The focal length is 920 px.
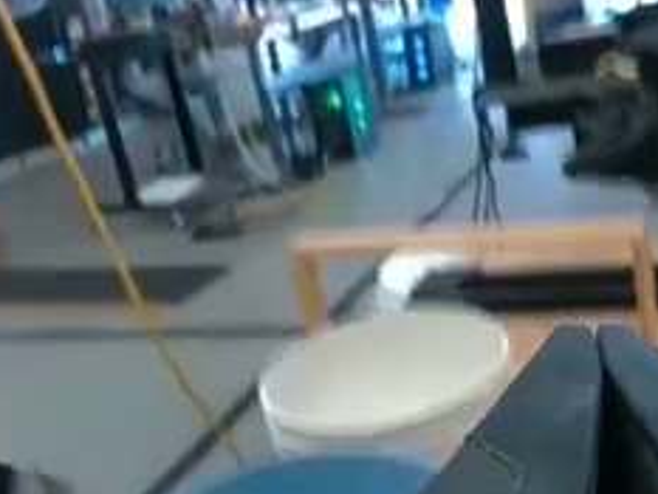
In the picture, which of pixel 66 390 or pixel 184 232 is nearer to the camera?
pixel 66 390

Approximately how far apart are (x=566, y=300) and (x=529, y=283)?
0.06 metres

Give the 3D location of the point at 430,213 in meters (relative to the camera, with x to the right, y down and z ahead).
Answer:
(0.458, -0.151, 4.056)

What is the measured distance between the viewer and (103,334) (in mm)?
3439

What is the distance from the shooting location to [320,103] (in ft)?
17.32

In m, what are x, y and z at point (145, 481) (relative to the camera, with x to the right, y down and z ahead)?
(-0.443, 0.585, 2.438)

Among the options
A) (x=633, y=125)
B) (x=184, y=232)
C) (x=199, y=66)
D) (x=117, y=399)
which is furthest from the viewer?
(x=199, y=66)

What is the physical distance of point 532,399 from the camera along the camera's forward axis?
3.29 inches

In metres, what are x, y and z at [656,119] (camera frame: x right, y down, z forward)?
(0.243, -0.095, 0.650)

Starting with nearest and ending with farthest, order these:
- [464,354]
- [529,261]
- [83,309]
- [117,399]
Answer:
[464,354] → [529,261] → [117,399] → [83,309]

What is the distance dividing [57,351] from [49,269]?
3.256 feet

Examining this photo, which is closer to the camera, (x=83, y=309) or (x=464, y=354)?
(x=464, y=354)

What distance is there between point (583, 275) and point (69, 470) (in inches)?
79.19

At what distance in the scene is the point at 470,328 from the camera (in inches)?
22.34

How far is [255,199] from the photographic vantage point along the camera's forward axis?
4.83 m

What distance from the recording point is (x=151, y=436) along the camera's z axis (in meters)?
2.66

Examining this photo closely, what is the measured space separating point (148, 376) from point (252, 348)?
32.4 cm

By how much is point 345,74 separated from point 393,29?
0.40 m

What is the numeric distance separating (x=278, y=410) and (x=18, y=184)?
5.76 metres

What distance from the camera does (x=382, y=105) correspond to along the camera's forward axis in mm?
5537

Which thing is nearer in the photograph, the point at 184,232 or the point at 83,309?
the point at 83,309

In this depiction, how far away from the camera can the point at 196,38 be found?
15.311 ft

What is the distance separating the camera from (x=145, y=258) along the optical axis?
13.883 ft
